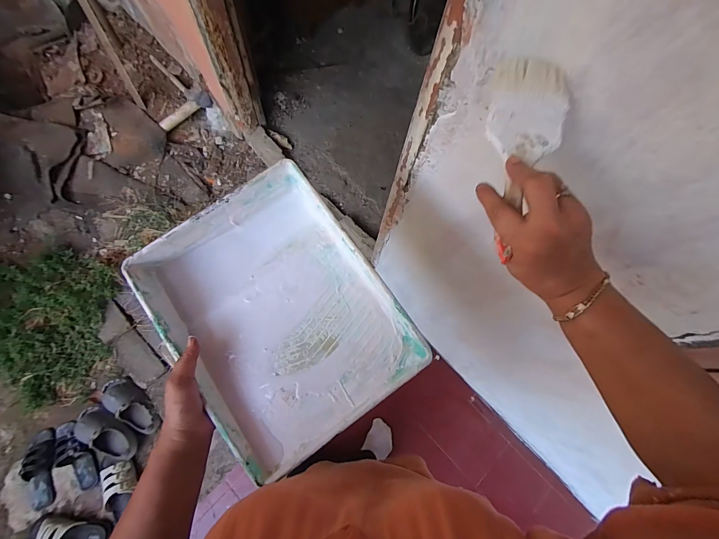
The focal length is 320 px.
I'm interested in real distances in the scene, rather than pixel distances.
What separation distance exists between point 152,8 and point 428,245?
131.1cm

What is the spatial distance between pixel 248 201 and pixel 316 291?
0.174 metres

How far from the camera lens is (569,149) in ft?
1.249

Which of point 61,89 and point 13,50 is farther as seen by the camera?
point 61,89

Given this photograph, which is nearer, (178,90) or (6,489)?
(6,489)

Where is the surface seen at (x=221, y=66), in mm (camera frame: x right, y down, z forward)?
(-445, -652, 1035)

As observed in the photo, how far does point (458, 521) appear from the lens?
276mm

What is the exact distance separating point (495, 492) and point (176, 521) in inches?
44.06

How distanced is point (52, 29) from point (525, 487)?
8.325 ft

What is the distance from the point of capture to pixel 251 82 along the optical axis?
3.736ft

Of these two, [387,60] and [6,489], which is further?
[387,60]

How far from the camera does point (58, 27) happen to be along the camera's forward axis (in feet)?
4.360

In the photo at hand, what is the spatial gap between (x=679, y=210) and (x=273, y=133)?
1311mm

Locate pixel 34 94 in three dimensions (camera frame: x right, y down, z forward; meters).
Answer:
(-1.267, -0.681, 1.255)

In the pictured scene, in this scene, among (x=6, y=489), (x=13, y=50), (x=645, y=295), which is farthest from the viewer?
(x=13, y=50)

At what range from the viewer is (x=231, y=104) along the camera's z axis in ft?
3.870

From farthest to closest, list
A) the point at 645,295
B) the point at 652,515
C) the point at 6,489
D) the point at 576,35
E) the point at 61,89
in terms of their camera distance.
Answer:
the point at 61,89 → the point at 6,489 → the point at 645,295 → the point at 576,35 → the point at 652,515

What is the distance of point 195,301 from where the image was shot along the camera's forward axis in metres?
0.490

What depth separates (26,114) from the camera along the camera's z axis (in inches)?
46.10

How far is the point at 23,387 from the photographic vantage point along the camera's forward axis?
1055 mm

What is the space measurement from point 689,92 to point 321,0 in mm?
1563

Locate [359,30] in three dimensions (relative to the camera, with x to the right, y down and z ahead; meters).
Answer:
(-0.001, -1.129, 1.522)

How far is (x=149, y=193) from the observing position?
1231 millimetres
